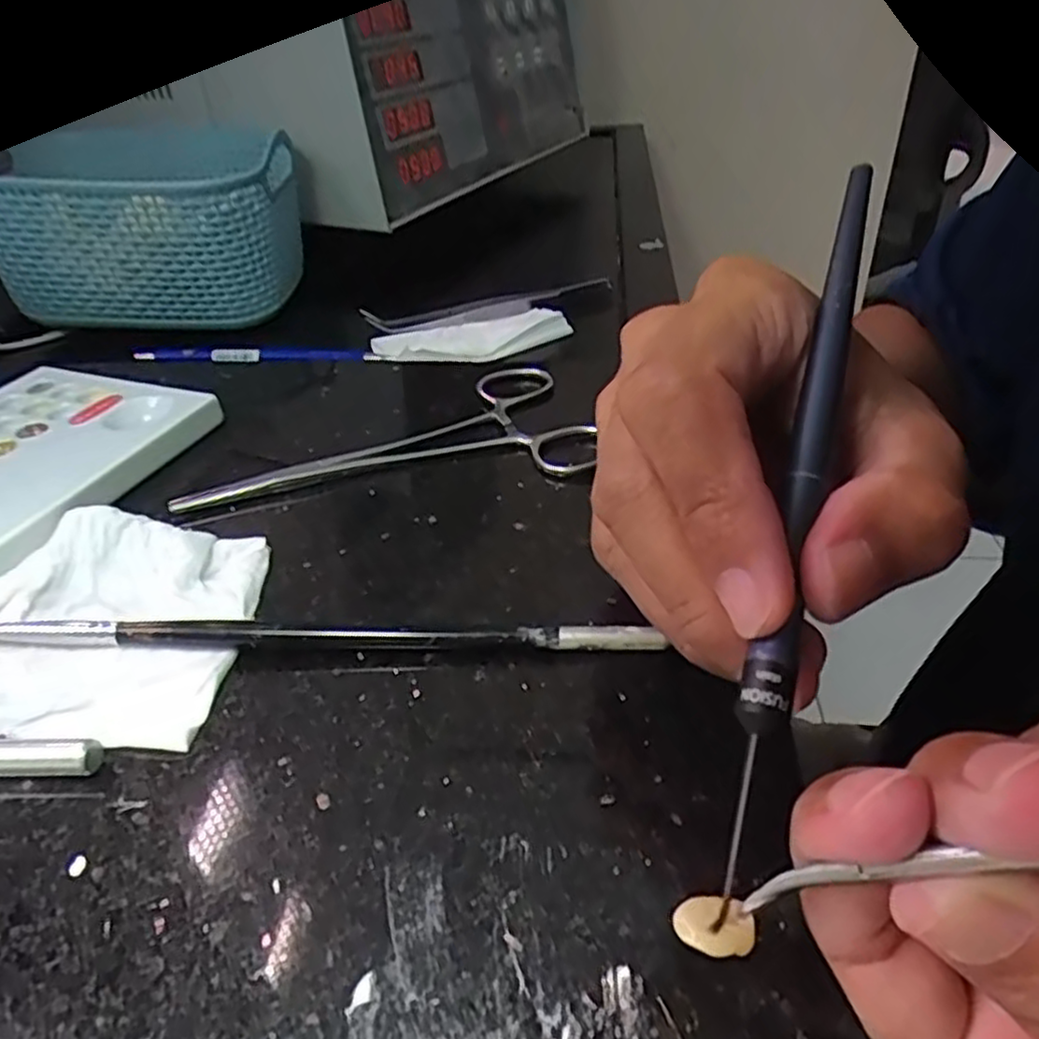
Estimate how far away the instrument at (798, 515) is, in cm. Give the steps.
Edge pixels: (870, 172), (716, 930)
Physical size ≈ 14.5 cm
Size in pixels = √((870 - 716)² + (930 - 172)²) = 773 px
Focal length ≈ 740 px
Depth = focal length · physical size / size in pixels = 740 · 14.5 / 773 = 13.9 cm
